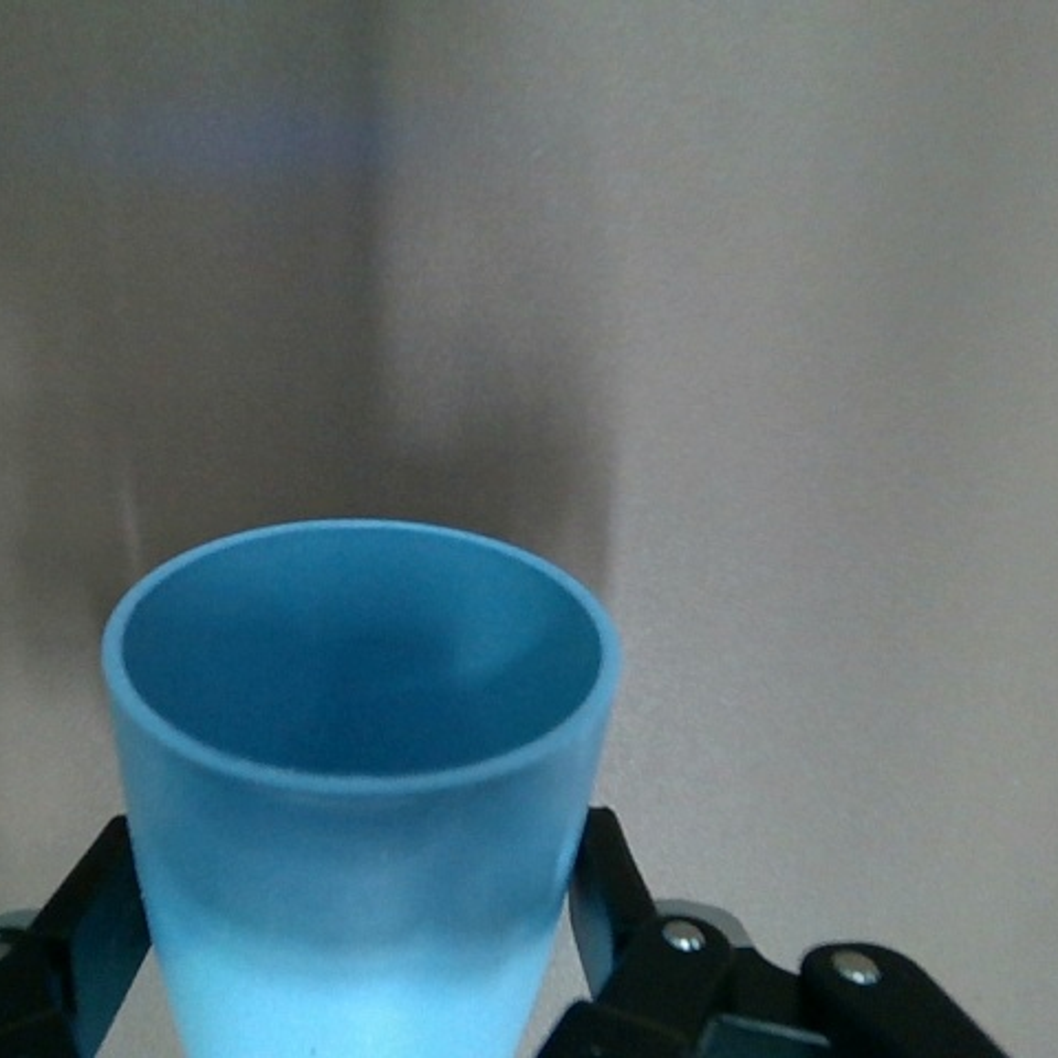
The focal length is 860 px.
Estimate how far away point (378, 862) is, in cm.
10.7
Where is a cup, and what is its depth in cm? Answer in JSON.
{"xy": [362, 706], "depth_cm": 16.8}
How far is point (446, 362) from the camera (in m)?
0.172
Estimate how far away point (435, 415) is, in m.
0.174
